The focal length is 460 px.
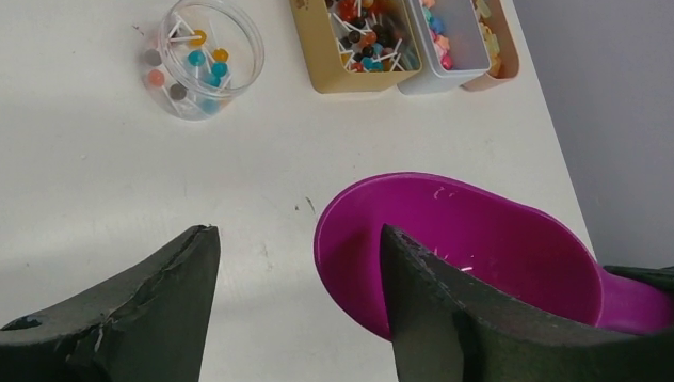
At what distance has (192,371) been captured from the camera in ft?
0.38

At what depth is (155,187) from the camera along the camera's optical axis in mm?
353

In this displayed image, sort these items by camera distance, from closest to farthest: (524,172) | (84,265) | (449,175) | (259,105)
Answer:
(84,265) < (259,105) < (449,175) < (524,172)

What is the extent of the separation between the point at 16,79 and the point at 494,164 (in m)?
0.54

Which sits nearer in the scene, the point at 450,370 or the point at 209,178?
the point at 450,370

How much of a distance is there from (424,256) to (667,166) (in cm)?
75.4

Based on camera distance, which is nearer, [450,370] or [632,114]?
[450,370]

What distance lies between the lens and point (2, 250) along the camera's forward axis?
11.18 inches

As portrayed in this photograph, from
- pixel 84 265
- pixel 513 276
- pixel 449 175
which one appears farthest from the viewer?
pixel 449 175

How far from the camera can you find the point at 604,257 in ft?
2.58

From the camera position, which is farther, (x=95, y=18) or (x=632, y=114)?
(x=632, y=114)

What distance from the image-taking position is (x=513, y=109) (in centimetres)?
68.7

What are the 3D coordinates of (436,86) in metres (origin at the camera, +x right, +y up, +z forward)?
(0.116, 0.122, 0.550)

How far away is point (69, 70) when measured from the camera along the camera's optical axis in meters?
0.33

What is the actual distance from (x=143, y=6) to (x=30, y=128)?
0.14 meters

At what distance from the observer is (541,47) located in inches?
31.58

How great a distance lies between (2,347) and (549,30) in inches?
34.99

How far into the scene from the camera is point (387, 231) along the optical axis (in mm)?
138

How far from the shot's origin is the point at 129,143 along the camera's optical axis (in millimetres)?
348

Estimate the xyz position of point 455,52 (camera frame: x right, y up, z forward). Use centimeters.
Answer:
(14.9, 17.4, 59.2)

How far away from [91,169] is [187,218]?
8.1cm

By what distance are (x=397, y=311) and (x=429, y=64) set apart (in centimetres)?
42.7

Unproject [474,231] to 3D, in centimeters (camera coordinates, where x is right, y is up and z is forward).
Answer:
(4.9, -1.4, 17.3)
